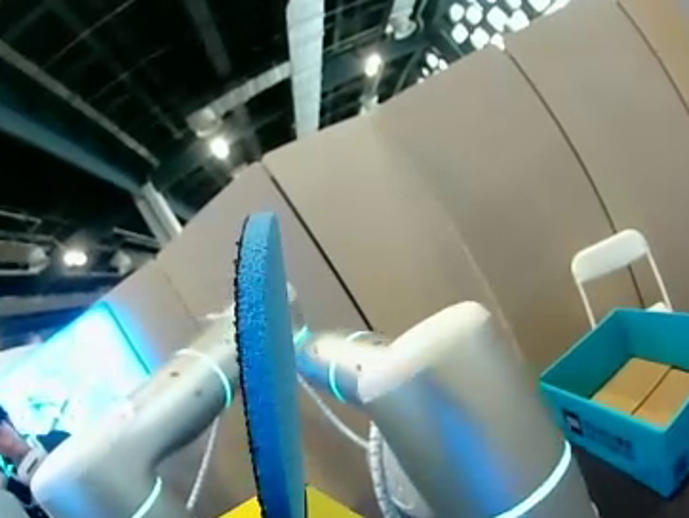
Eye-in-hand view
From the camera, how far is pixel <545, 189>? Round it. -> 183 cm
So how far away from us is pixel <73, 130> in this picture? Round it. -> 389 cm
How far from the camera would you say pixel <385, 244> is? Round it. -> 181 cm
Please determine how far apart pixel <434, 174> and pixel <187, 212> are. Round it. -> 502 cm
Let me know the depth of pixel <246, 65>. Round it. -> 507 cm
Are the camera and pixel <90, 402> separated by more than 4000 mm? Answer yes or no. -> No
